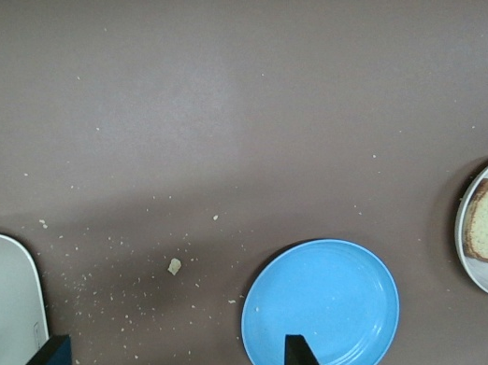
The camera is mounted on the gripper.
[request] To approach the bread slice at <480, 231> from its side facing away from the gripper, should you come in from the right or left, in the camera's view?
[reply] right
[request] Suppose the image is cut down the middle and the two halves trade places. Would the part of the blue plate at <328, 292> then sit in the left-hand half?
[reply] yes
